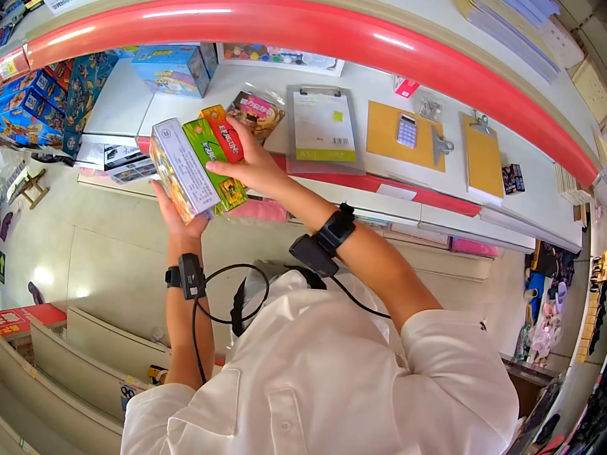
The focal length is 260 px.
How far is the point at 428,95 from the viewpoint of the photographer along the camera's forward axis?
54.4 cm

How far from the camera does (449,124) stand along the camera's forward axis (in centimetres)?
57.6

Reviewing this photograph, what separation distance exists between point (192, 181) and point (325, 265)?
0.215m

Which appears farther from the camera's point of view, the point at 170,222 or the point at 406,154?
the point at 406,154

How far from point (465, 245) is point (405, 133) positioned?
1.138 meters

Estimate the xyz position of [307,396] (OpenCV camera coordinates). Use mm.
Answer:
(7, 152, 195)

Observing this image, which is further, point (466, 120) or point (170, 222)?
point (466, 120)

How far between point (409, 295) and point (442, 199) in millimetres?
385

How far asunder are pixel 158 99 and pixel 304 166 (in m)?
0.390

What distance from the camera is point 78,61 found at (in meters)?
0.330

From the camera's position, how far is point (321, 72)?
0.533 meters

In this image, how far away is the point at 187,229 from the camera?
15.99 inches

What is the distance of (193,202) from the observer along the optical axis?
31.8cm

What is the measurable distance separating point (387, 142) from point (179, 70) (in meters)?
0.476

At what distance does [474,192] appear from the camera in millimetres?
571

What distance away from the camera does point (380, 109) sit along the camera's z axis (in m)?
0.557

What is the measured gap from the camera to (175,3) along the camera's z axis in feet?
0.399

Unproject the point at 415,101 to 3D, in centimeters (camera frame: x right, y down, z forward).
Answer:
(29.5, -31.5, 55.7)

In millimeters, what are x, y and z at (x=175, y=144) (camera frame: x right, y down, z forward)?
(-175, -114, 309)

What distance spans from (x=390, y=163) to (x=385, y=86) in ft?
0.732
